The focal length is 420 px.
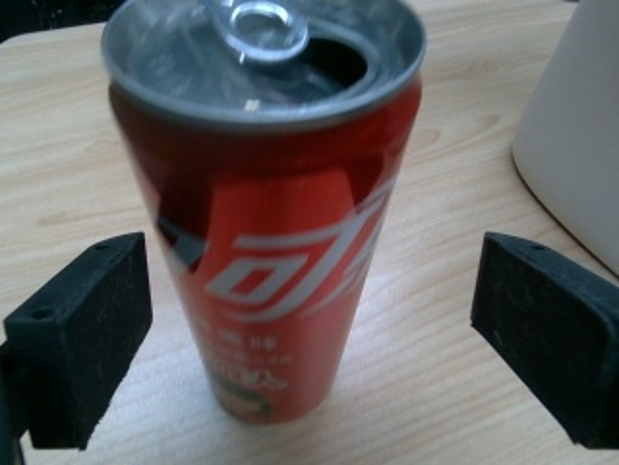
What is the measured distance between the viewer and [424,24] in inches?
15.59

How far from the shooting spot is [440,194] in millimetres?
255

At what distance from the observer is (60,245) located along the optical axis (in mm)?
211

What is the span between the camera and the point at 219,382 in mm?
143

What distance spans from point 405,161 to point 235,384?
0.19 m

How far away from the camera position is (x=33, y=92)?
0.29m

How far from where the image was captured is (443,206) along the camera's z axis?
0.816ft

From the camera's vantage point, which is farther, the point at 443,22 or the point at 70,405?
the point at 443,22

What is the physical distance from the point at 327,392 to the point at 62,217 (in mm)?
172

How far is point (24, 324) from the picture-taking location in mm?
60

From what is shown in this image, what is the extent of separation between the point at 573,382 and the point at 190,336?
14.8 cm

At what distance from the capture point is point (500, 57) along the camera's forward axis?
0.37 m

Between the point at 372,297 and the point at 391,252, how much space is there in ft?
0.10

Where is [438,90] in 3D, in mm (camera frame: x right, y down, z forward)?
(97, -108, 327)

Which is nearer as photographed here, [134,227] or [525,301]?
[525,301]

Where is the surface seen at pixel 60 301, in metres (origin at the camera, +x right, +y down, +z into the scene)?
(-0.041, 0.011, 0.066)

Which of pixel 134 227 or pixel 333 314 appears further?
pixel 134 227

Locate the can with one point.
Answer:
[271, 212]
